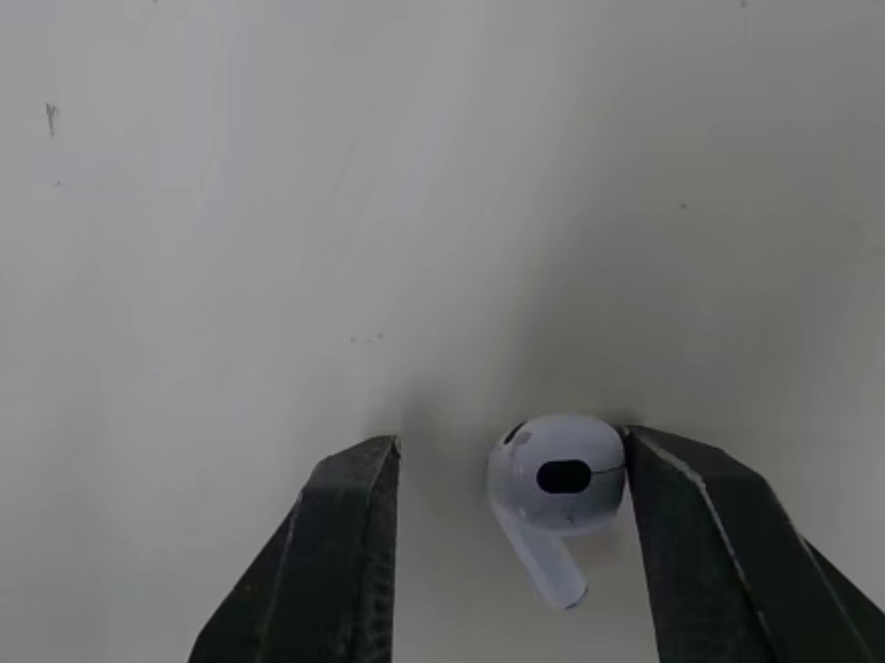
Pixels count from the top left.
object width the earbud (centimeters)	1.6
depth to the earbud (centimeters)	10.5
